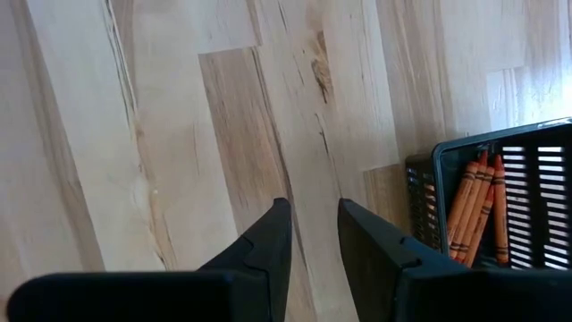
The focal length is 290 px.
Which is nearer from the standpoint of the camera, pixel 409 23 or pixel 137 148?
pixel 137 148

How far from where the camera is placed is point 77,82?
0.176 meters

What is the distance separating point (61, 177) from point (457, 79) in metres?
0.291

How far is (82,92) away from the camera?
17.8 cm

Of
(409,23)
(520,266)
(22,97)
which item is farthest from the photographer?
(520,266)

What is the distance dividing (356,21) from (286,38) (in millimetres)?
54

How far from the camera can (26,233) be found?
178 millimetres

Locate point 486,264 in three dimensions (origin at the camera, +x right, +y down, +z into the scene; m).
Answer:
(0.168, 0.088, 0.247)

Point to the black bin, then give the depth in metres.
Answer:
(487, 201), 0.234 metres

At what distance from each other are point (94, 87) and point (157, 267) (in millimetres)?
124

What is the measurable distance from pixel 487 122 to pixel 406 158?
8.2 cm

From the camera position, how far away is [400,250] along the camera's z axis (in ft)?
0.219

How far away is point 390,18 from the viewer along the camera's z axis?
0.214 metres

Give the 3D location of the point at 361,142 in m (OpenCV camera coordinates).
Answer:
(0.052, -0.014, 0.218)

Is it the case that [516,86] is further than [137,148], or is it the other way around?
[516,86]

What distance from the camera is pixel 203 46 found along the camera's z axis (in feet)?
0.622

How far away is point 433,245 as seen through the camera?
19.9 centimetres

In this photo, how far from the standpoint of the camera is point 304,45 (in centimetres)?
20.3
